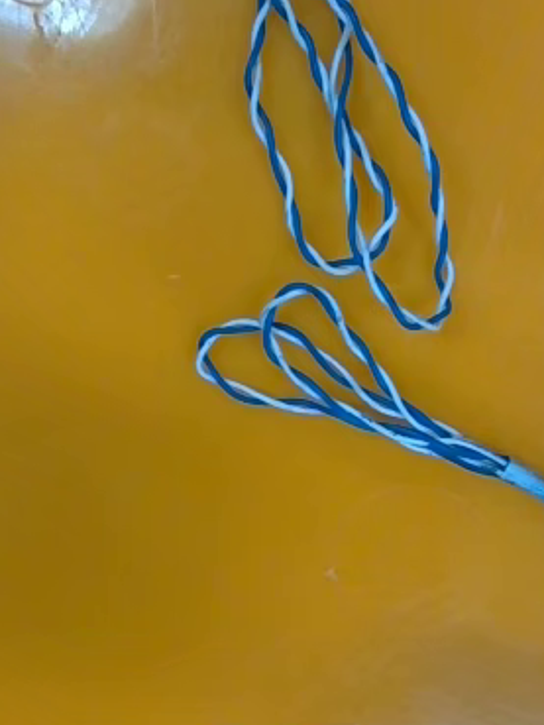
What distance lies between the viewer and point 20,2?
13.3cm

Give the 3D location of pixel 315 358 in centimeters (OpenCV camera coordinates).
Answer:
(0.8, -0.1, 14.3)

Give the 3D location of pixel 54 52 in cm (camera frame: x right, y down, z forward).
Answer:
(-3.8, -5.3, 13.5)

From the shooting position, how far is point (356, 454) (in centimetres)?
14.7

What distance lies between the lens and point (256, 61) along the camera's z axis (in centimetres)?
13.0

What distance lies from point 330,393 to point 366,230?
0.100ft

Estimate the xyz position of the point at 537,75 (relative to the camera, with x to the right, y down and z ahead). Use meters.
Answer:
(0.044, -0.047, 0.128)

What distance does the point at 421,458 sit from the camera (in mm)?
146

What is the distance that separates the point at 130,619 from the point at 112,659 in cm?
1.1

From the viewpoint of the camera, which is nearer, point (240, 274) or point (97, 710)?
point (240, 274)

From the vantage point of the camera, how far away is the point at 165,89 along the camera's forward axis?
134 millimetres

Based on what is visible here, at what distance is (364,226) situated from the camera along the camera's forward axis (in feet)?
0.444

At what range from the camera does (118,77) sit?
0.134 meters

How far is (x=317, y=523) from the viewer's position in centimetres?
15.2

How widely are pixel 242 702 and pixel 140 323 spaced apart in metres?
0.084

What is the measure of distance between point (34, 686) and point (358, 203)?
0.123 metres

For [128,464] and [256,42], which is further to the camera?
[128,464]

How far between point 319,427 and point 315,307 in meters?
0.023

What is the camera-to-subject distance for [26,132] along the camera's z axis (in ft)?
0.454

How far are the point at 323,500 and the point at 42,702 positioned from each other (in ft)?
0.260

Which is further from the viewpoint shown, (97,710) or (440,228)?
(97,710)
